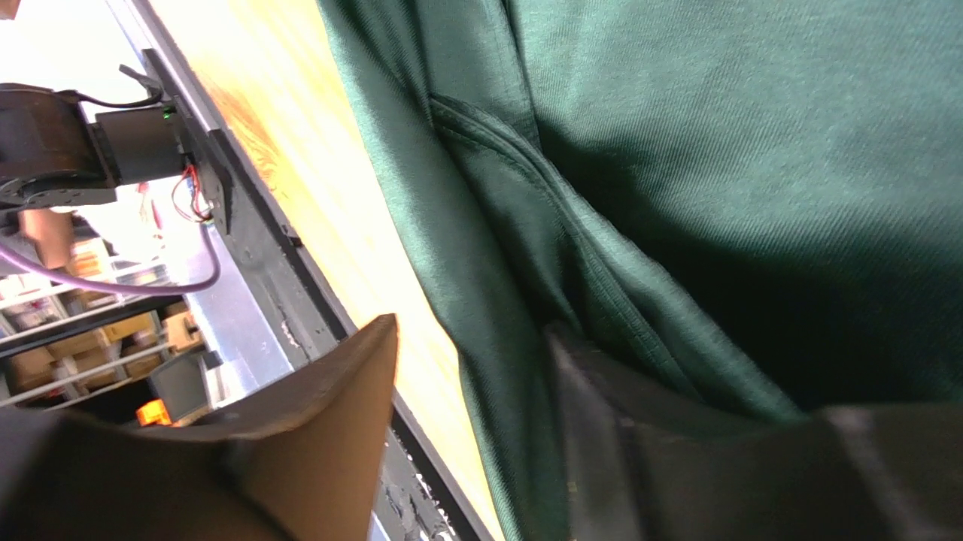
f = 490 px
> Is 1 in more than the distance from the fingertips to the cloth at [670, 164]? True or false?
False.
